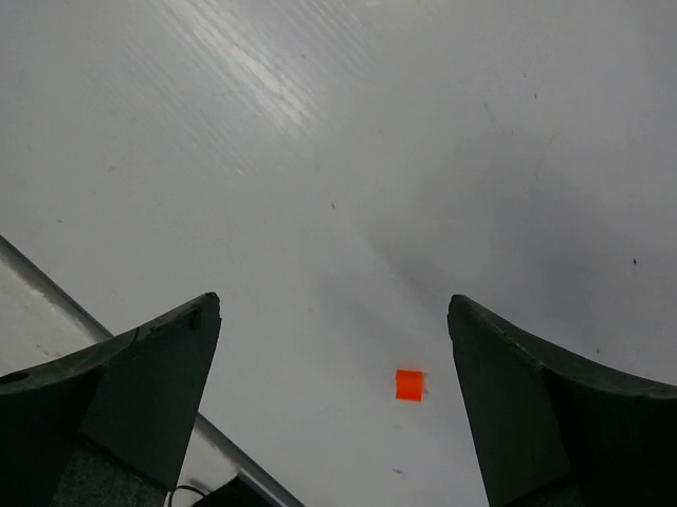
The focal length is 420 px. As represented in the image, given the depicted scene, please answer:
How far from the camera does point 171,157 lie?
0.236 meters

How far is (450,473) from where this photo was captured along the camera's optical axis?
0.280m

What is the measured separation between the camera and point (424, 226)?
21.8 centimetres

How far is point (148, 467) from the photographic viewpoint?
3.82 inches

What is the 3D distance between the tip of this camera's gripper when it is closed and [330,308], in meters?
0.103

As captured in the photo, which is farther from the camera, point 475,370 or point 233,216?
point 233,216

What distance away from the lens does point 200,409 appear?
1.018 feet

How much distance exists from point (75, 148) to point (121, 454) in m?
0.225

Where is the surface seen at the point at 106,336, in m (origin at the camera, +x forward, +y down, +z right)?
(0.303, 0.063, -0.177)

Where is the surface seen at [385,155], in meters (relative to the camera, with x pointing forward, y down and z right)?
(0.209, -0.048, 0.020)

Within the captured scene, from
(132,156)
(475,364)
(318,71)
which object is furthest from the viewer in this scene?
(132,156)

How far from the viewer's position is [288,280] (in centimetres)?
24.9

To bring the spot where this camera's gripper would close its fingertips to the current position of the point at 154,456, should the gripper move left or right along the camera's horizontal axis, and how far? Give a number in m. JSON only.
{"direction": "left", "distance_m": 0.042}

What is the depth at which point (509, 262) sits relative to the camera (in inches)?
8.49

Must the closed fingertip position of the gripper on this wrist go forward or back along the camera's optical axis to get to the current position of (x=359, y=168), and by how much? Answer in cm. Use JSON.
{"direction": "forward", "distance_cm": 6.5}

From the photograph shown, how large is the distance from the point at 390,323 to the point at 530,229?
93mm

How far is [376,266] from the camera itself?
23.3 cm

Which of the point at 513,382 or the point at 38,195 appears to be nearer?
the point at 513,382

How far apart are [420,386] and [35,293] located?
0.912ft

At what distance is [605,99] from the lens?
0.178 meters

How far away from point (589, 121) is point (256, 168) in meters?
0.164

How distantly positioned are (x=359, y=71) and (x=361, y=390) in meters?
0.191

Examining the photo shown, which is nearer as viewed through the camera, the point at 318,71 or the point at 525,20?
the point at 525,20

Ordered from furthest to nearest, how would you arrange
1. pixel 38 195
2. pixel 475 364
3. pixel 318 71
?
pixel 38 195, pixel 318 71, pixel 475 364

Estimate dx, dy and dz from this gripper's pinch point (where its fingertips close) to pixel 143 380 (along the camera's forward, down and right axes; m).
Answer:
(-0.054, 0.011, -0.042)

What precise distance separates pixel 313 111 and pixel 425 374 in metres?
0.166

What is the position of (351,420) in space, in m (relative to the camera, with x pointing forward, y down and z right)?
(0.281, 0.116, 0.003)
